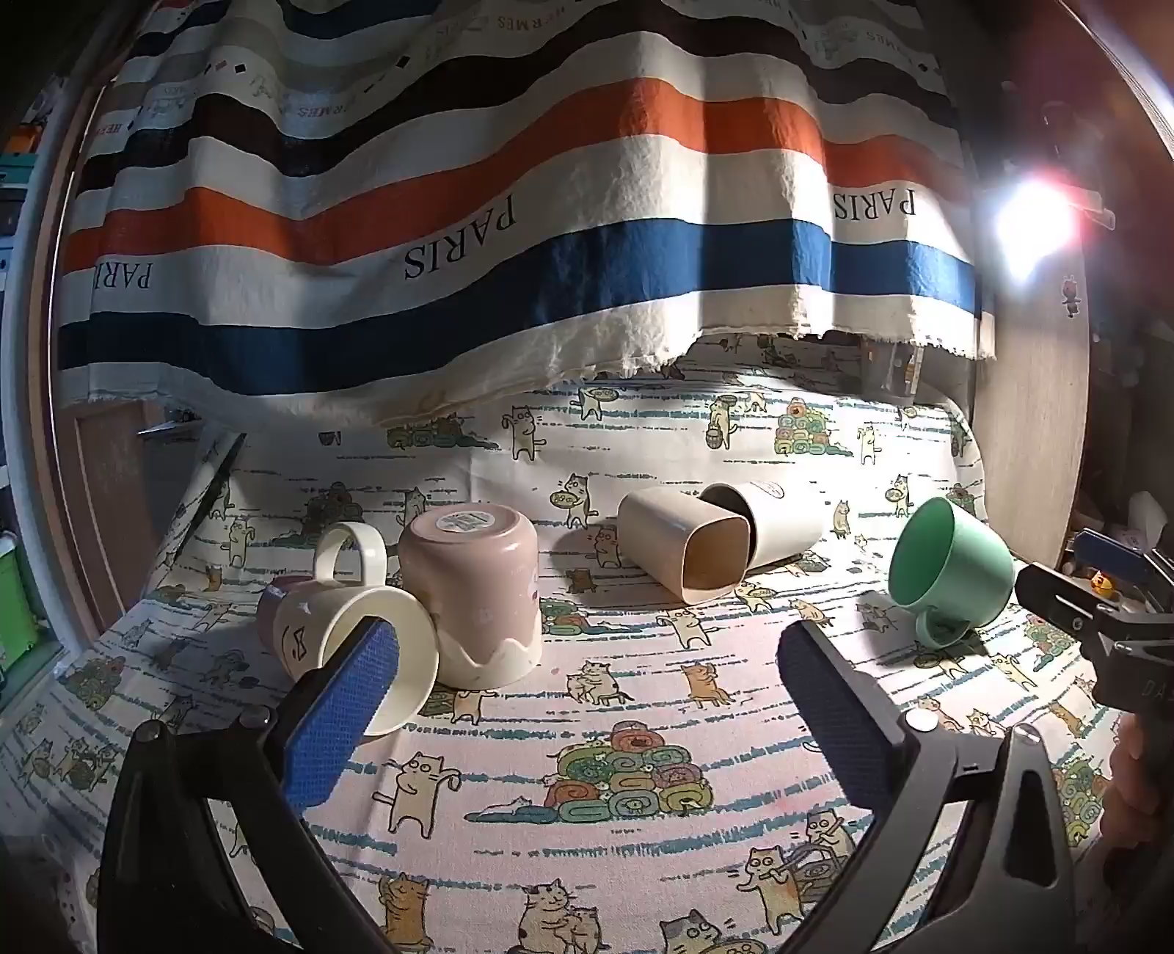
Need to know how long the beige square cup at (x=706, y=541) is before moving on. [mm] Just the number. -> 119
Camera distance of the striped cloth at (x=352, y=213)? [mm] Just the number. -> 333
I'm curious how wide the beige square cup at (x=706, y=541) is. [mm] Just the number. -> 75
